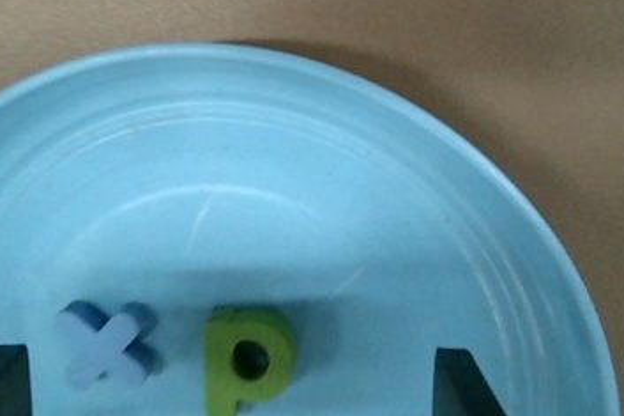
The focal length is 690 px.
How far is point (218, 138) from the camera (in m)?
0.180
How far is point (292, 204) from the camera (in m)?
0.182
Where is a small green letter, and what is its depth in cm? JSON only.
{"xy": [251, 340], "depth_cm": 18.6}
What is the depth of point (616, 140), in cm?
17.2
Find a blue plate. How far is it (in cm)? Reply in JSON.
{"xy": [181, 179], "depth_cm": 18.5}
